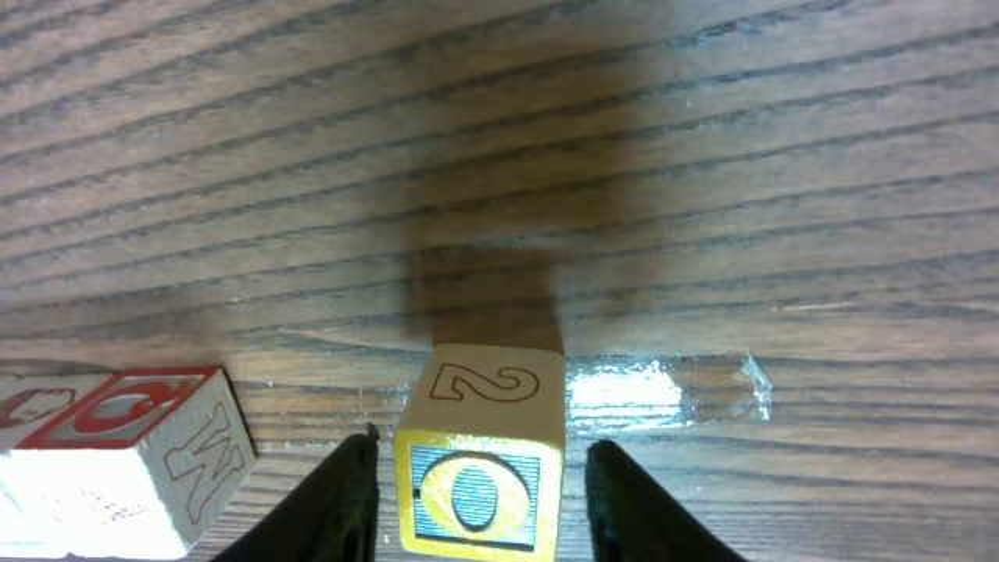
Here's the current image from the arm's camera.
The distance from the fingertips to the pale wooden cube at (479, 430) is 1 cm.
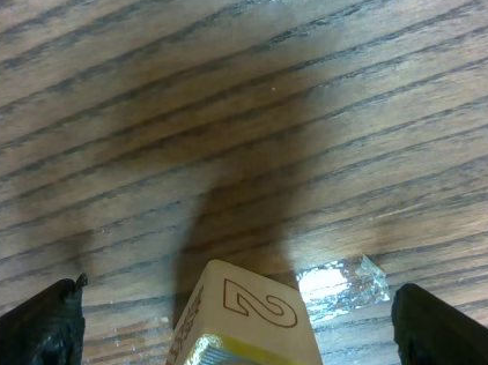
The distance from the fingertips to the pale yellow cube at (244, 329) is 1 cm.
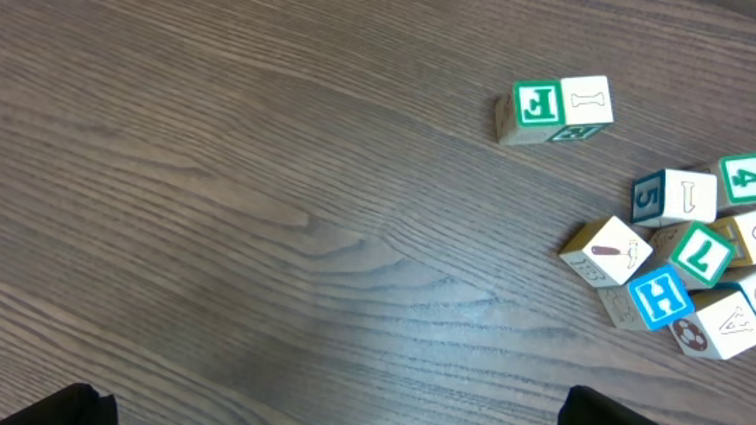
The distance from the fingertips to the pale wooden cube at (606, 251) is 24 cm.
